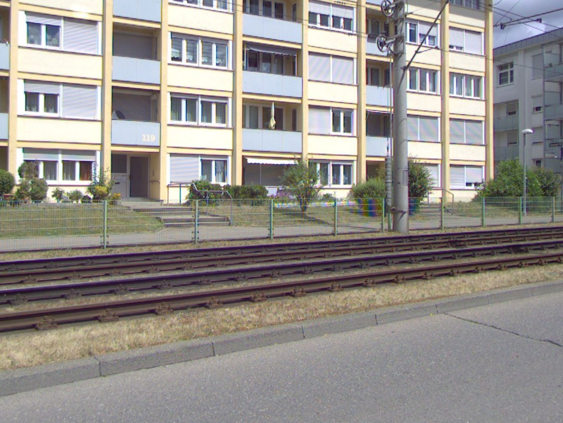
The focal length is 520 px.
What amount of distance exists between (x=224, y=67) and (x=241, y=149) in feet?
12.4

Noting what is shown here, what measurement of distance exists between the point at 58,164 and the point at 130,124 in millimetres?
3394

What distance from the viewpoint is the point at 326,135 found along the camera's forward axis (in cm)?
2749

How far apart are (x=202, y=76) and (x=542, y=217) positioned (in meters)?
16.1

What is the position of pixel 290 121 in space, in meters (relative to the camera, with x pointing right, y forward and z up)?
(0.40, 27.33, 4.50)

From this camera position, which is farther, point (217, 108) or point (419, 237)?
point (217, 108)

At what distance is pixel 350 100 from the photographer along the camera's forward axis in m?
28.3

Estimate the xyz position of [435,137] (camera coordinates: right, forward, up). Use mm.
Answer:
(8812, 31925, 4171)

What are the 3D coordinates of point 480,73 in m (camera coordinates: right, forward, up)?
(12.07, 33.89, 8.23)

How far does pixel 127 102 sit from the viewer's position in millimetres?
22460

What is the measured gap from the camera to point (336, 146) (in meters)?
27.9

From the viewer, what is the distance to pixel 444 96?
31.9m

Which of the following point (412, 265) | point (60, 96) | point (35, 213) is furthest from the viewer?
point (60, 96)

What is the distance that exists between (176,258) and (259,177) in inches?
650

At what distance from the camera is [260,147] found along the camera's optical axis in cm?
2517

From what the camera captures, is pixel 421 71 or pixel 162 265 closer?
pixel 162 265

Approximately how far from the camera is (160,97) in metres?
22.1

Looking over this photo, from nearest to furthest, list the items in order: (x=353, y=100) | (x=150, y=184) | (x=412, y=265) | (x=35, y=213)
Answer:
(x=412, y=265), (x=35, y=213), (x=150, y=184), (x=353, y=100)

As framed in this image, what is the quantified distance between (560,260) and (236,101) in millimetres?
15851

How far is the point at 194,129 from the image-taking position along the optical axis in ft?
76.5

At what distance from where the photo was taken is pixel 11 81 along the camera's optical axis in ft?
61.4

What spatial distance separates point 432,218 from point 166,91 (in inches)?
486

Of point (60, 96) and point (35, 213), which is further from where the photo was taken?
point (60, 96)
